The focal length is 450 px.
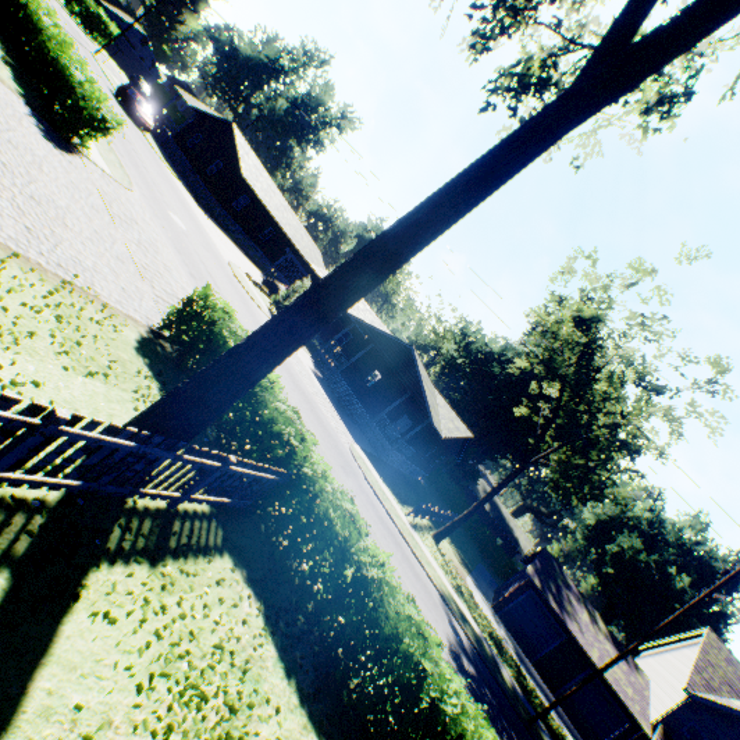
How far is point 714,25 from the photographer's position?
17.6 ft

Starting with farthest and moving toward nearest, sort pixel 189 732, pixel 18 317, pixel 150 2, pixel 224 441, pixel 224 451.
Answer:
pixel 150 2
pixel 224 441
pixel 224 451
pixel 18 317
pixel 189 732

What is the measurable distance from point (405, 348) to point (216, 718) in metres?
29.0

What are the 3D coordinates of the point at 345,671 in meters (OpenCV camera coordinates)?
(-0.41, 5.23, 7.60)

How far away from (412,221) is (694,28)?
4.01m

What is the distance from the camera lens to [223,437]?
1013 cm

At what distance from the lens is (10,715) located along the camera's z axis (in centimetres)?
363

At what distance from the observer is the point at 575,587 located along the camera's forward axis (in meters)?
33.2

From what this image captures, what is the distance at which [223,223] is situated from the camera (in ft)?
146

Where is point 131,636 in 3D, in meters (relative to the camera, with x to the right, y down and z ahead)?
(-2.71, 3.04, 5.06)

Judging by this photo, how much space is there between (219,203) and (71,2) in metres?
33.4

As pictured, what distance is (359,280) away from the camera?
6243mm

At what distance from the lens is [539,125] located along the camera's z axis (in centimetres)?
592

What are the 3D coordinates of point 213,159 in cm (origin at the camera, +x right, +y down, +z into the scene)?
(-1472, -1987, 4303)

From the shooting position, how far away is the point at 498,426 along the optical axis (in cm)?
5112

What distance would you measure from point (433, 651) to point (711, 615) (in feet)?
219

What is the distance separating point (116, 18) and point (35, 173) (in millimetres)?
70631

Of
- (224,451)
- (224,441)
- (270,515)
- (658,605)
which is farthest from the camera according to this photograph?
(658,605)

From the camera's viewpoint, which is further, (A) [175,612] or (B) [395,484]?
(B) [395,484]

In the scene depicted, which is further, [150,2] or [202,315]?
[150,2]

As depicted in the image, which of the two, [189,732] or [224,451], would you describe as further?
[224,451]

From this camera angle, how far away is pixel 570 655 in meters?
28.2

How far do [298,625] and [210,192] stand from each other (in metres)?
41.6
